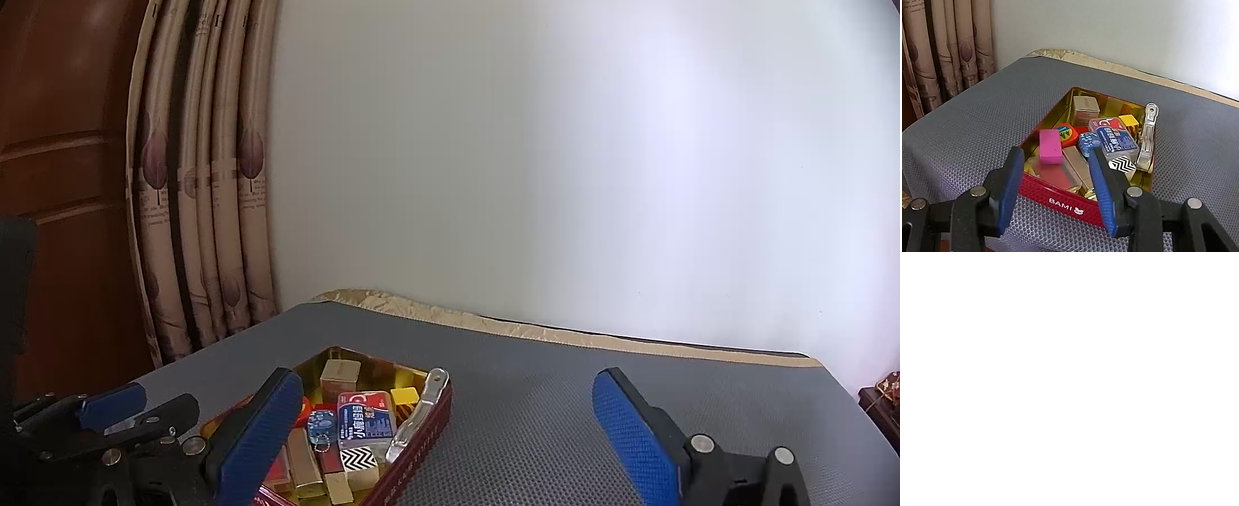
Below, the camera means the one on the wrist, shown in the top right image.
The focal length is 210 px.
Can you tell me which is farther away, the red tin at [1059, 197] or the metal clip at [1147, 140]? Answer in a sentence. It would be the metal clip.
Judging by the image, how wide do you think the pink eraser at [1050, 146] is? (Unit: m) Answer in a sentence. It's about 0.031 m across.
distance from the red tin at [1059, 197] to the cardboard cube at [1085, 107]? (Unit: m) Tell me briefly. Looks like 0.183 m.
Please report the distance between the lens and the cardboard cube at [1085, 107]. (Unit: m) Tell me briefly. 0.367 m or so.
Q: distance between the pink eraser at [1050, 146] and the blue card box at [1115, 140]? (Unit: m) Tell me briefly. Looks like 0.105 m.
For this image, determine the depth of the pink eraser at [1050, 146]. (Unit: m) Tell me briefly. Close to 0.284 m.
